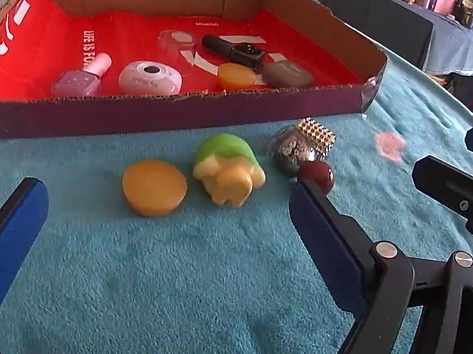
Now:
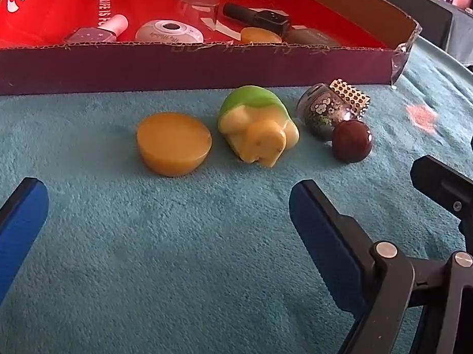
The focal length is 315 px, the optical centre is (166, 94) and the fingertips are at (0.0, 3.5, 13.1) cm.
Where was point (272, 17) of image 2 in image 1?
[249, 50]
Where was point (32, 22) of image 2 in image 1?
[22, 65]
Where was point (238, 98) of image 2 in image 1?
[210, 148]
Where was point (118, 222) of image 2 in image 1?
[109, 259]
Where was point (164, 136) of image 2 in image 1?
[145, 183]
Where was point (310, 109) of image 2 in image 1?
[278, 151]
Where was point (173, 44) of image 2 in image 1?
[153, 96]
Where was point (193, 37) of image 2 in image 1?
[172, 82]
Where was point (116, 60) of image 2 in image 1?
[101, 111]
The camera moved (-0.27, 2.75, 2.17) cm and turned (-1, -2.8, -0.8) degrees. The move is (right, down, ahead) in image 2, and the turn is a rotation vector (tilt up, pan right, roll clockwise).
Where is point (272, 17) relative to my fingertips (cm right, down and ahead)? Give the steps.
Match in image 1: (249, 50)
Lens distortion: too large to triangulate
Estimated depth ≈ 30.7 cm
Right of the camera ≈ 11.0 cm
Down from the camera ≈ -8.0 cm
Offset = (right, down, depth) − fingertips = (11.0, -8.0, 30.7) − (0.0, 3.5, 13.1) = (11.0, -11.5, 17.6) cm
Between the fingers? no
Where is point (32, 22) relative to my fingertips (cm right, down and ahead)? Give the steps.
Match in image 1: (22, 65)
Lens distortion: too large to triangulate
Estimated depth ≈ 24.6 cm
Right of the camera ≈ -11.4 cm
Down from the camera ≈ -6.1 cm
Offset = (right, down, depth) − fingertips = (-11.4, -6.1, 24.6) − (0.0, 3.5, 13.1) = (-11.4, -9.6, 11.5) cm
Between the fingers? no
